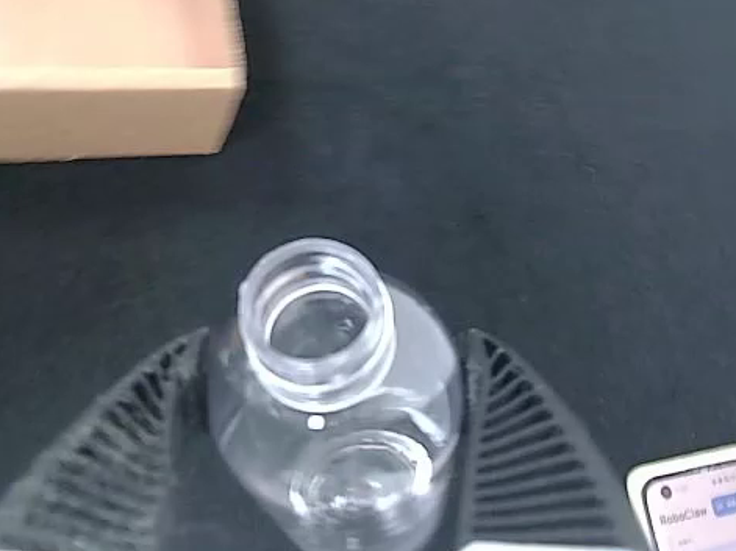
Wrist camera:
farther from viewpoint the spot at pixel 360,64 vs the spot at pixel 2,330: The spot at pixel 360,64
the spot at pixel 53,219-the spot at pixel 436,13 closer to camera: The spot at pixel 53,219
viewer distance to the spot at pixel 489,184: 12 inches
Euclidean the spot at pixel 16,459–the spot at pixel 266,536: 3 inches
